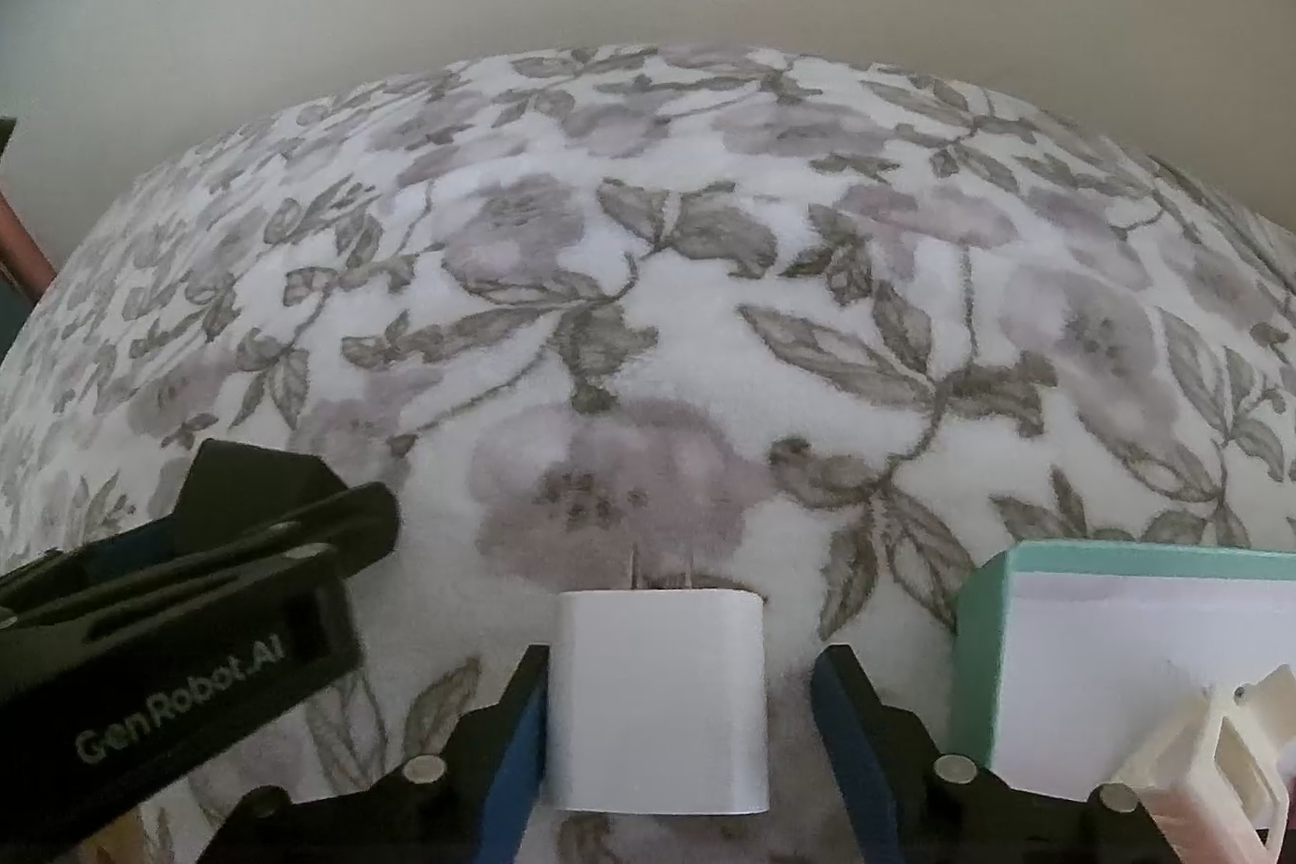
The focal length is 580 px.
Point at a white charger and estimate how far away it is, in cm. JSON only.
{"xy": [654, 676], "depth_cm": 10.0}
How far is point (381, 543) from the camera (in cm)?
13.3
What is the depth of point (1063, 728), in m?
0.107
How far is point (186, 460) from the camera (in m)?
0.165
